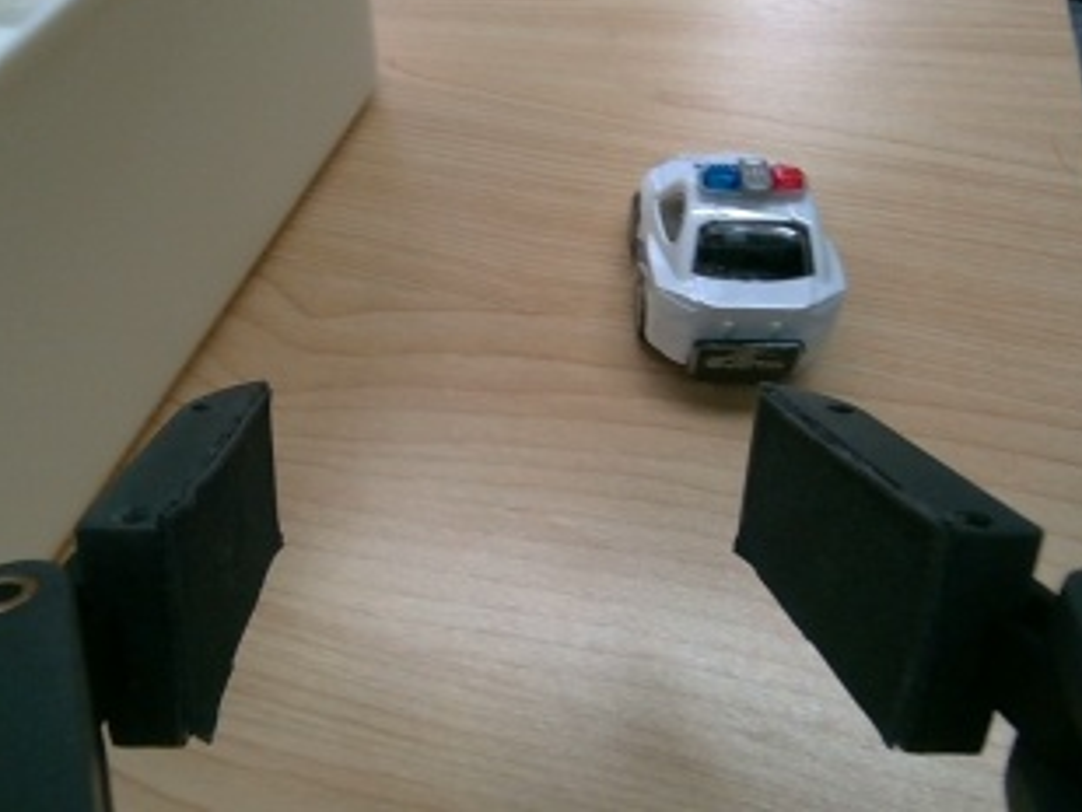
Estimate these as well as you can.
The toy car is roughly 4 centimeters across.
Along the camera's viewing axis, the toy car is 16 centimeters out.
